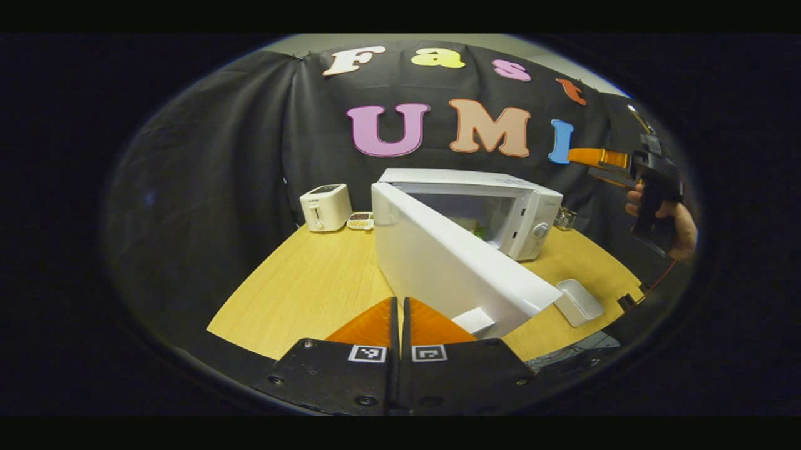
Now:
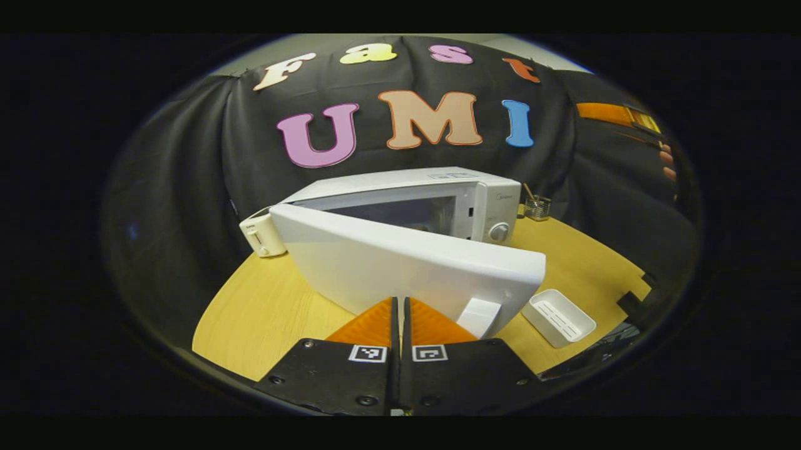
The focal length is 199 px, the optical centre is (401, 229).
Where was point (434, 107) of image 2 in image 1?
[494, 119]
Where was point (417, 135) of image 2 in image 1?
[476, 141]
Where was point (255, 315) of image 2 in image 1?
[315, 284]
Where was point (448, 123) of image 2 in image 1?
[504, 135]
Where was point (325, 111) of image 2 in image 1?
[398, 107]
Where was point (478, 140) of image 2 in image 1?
[525, 153]
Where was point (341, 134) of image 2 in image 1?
[409, 130]
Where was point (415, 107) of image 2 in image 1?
[479, 116]
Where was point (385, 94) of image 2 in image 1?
[456, 100]
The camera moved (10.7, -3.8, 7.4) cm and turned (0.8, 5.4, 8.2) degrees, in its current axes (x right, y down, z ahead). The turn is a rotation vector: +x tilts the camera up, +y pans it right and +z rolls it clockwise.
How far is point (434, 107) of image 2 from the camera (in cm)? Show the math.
Same point in image 1: (494, 119)
Lens distortion: too large to triangulate
Depth ≈ 54.4 cm
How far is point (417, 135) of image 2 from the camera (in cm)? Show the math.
Same point in image 1: (476, 141)
Lens distortion: too large to triangulate
Depth ≈ 59.3 cm
